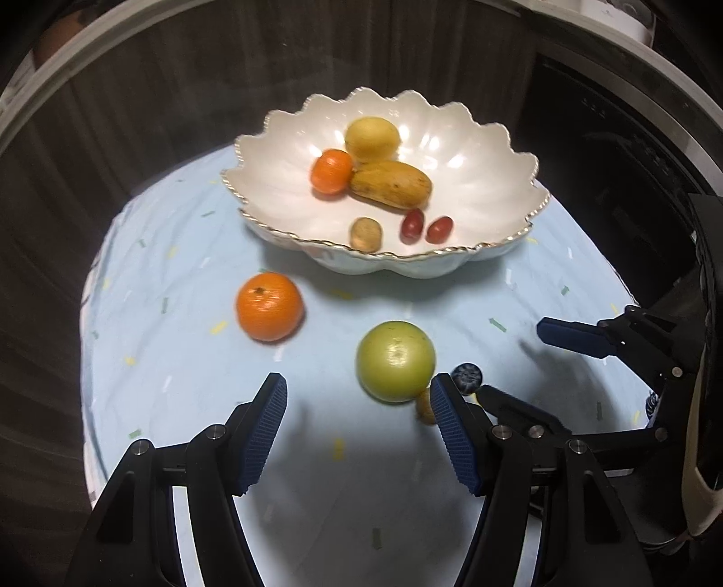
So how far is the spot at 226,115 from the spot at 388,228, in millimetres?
~426 mm
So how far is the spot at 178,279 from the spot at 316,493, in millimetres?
~211 mm
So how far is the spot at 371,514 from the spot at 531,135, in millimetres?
~868 mm
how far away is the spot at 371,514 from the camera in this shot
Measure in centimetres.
~13.3 cm
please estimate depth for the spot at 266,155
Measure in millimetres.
~241 mm
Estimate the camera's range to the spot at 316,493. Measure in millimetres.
~140 mm
